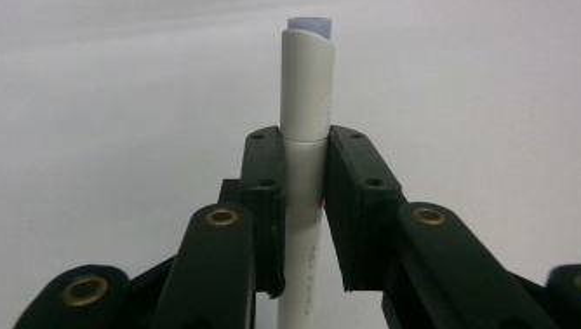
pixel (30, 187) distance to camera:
16 cm
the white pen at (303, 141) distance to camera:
10 cm
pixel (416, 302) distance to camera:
7 cm
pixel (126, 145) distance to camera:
17 cm
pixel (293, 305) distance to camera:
13 cm
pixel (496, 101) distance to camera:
22 cm
